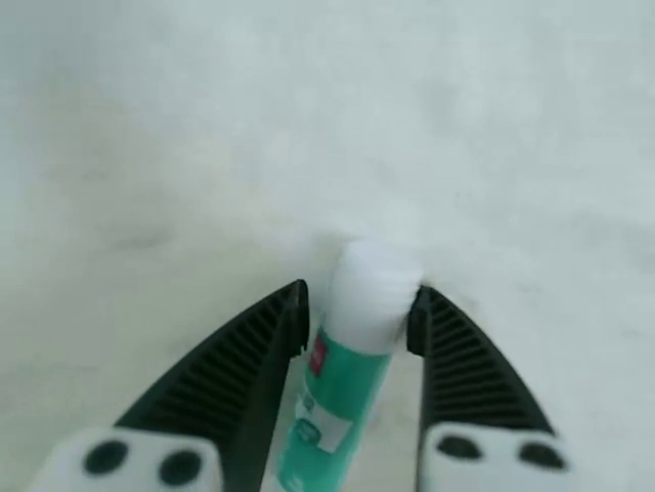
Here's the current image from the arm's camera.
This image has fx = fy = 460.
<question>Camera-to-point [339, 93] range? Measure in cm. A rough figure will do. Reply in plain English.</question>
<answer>11cm or so.</answer>
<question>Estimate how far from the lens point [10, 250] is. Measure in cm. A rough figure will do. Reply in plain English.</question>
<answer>The camera is 14cm from point [10, 250].</answer>
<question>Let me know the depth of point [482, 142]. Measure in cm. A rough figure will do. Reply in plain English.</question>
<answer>Somewhere near 11cm.</answer>
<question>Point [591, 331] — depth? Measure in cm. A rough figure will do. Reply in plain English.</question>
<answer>That's 12cm.</answer>
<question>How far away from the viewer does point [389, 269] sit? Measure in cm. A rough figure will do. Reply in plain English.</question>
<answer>12cm from the camera.</answer>
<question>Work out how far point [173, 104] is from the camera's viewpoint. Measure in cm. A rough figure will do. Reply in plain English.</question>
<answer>The camera is 12cm from point [173, 104].</answer>
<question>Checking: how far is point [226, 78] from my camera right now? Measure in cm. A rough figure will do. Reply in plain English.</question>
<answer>About 12cm.</answer>
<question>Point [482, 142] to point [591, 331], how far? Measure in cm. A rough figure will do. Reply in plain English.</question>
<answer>It's about 6cm.</answer>
